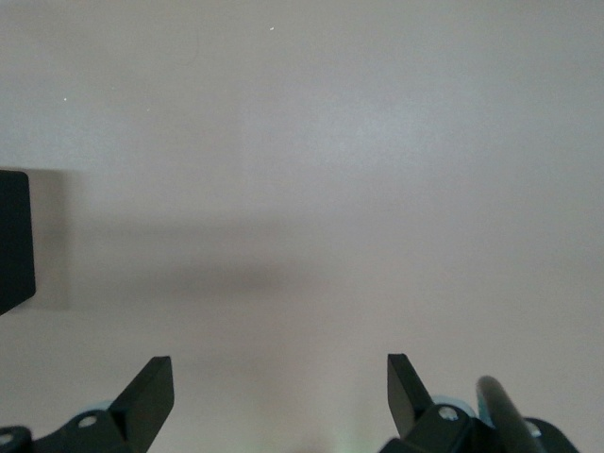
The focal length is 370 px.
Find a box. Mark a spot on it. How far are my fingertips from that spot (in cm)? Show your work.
Where the fingertips would meet: at (280, 360), depth ≈ 16.4 cm
Box: at (15, 241), depth ≈ 58.2 cm
Forward = object depth − fingertip depth = 58.2 − 16.4 = 41.8 cm
Right of the fingertips ≈ -45.4 cm
Down from the fingertips ≈ -3.9 cm
Total distance = √(forward² + right² + down²) = √(41.8² + (-45.4)² + (-3.9)²) = 61.8 cm
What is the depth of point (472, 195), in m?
0.613
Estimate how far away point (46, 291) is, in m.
0.656
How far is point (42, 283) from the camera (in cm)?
65.3
